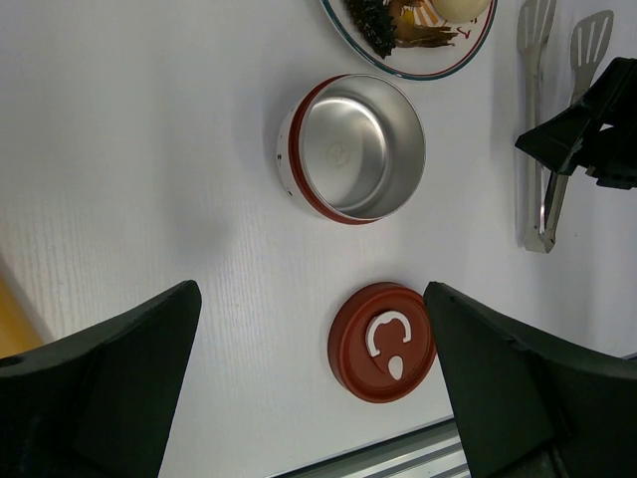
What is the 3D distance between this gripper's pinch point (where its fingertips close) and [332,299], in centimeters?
20.9

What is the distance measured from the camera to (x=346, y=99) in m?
0.332

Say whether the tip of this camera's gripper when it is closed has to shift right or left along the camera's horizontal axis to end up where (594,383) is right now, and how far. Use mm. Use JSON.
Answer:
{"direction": "right", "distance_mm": 46}

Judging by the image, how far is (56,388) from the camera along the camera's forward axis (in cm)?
6.7

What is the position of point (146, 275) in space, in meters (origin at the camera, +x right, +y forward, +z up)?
(-0.130, 0.290, -0.025)

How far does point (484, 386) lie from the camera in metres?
0.101

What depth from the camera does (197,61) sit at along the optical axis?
0.952 feet

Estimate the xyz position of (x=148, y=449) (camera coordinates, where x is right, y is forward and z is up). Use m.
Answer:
(-0.047, 0.104, -0.056)

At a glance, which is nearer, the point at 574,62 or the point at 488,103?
the point at 488,103

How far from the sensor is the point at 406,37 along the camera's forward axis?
346mm

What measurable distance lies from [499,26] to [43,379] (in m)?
0.481

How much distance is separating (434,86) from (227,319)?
29.2 cm

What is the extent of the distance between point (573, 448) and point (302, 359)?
29.6 cm

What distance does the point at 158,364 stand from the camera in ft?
0.361

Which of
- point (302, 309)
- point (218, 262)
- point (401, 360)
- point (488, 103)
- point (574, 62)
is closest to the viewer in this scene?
point (218, 262)

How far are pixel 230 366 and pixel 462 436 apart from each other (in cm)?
24.2

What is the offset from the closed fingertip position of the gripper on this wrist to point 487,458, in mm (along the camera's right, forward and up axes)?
(45, -50, -36)

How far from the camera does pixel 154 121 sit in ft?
0.926

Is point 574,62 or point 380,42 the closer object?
point 380,42

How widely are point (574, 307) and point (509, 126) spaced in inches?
10.10

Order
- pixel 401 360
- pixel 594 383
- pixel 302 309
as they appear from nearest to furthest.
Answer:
pixel 594 383 → pixel 302 309 → pixel 401 360

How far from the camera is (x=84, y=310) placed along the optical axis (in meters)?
0.275

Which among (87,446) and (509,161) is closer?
(87,446)

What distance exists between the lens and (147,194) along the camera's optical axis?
0.285m

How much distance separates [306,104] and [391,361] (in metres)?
0.243

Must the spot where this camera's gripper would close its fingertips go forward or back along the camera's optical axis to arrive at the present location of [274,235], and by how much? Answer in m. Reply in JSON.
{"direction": "forward", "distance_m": 0.178}

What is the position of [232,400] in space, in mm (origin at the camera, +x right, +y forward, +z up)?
(-74, 326, -134)
